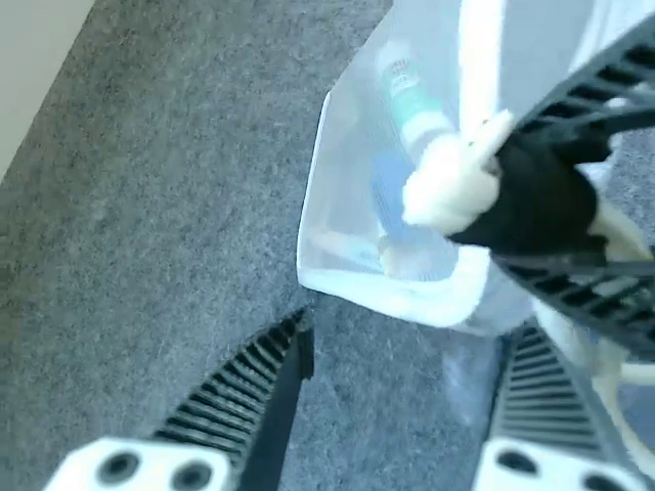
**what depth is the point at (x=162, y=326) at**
33.0 centimeters.

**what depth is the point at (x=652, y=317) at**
8.0 centimeters.

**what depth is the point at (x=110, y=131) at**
38.3 centimeters.

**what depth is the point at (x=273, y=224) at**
31.3 centimeters.

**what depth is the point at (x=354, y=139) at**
30.3 centimeters.

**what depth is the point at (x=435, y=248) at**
26.8 centimeters.

